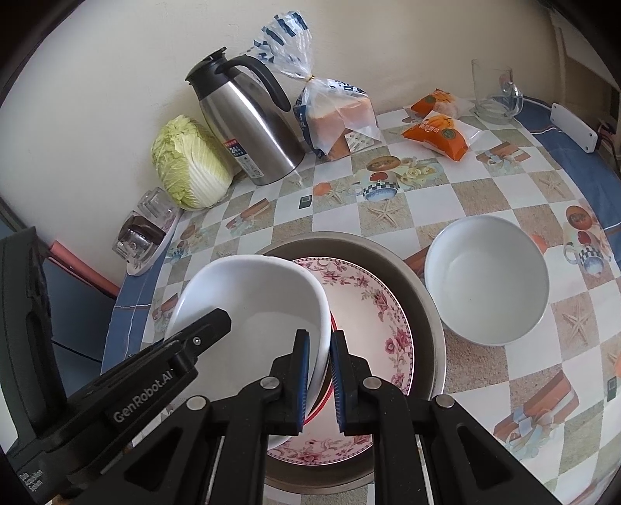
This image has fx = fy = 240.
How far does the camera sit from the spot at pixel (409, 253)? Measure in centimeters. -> It's roughly 24.8 cm from the lens.
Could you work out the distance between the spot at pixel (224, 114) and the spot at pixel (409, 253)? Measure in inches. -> They're about 14.3 in apart.
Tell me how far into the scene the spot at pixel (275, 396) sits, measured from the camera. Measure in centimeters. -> Approximately 7.1 cm.
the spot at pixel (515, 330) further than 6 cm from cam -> yes
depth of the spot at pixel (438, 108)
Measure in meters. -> 0.304 m, roughly.
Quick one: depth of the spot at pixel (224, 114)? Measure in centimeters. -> It's 31.7 cm away.
